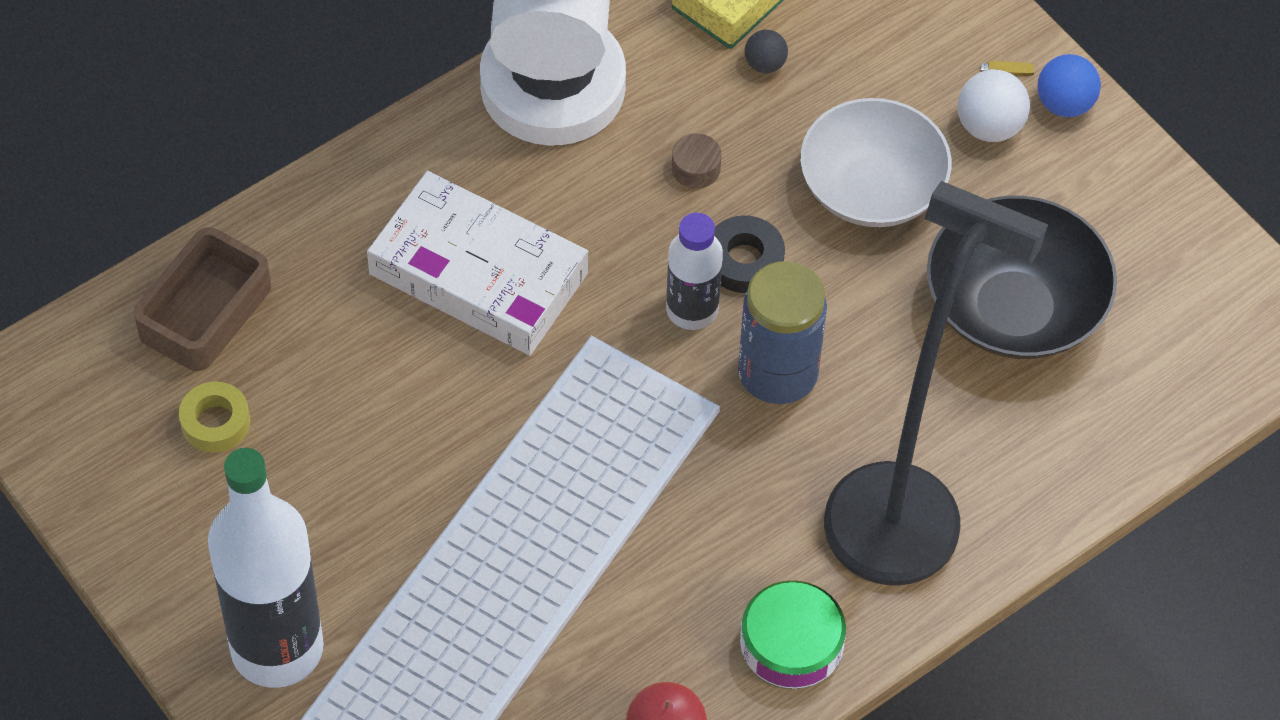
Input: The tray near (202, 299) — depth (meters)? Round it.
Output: 2.8 meters
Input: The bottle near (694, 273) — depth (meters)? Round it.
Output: 2.7 meters
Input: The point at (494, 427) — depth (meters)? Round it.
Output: 2.7 meters
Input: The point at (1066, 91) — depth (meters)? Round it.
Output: 2.9 meters
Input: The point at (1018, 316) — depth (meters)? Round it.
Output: 2.8 meters
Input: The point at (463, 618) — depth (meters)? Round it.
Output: 2.6 meters
